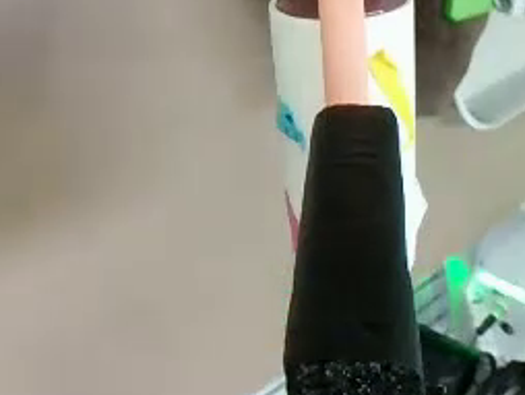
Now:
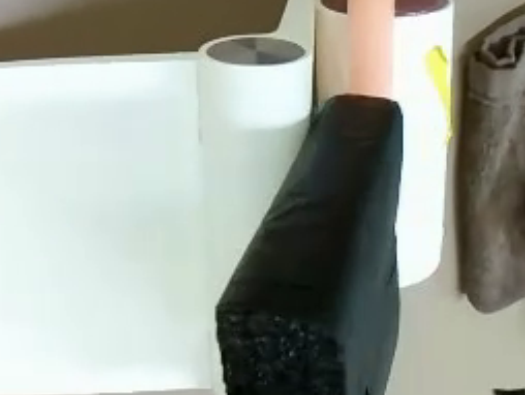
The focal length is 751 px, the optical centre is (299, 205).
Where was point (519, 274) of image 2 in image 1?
hidden
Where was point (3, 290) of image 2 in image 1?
out of view
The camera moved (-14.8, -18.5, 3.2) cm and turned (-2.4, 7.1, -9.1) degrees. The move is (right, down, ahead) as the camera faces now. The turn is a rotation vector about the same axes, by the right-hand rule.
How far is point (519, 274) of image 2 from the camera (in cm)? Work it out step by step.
Same point in image 1: hidden, so can't triangulate
Depth ≈ 42.6 cm
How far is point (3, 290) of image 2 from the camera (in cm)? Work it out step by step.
Same point in image 1: out of view, so can't triangulate
Depth ≈ 19.3 cm
